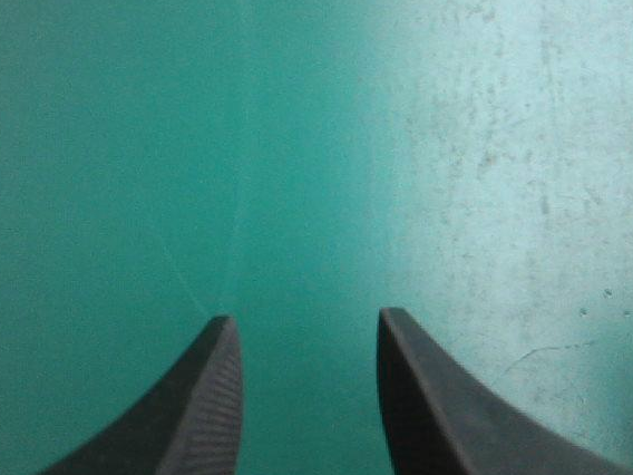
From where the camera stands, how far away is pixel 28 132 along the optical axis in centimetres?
31.9

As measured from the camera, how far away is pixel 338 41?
0.971 feet

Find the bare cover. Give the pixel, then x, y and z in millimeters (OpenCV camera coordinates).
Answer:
(281,135), at (-19, -54, 290)

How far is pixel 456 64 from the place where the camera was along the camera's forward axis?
0.922 feet

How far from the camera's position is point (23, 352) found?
29.0 cm

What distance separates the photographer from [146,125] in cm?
30.6

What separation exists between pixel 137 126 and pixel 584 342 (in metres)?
0.25

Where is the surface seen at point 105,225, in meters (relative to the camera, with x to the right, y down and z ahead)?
(-0.115, -0.006, 0.297)

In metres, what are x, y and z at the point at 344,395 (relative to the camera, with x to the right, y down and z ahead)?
(0.013, 0.072, 0.257)

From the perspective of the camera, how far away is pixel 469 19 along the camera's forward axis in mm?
285

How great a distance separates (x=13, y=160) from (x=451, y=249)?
0.25 meters

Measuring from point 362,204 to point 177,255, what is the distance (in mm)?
100

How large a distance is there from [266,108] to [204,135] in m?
0.04

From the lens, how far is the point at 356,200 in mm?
276

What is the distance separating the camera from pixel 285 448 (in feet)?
0.84
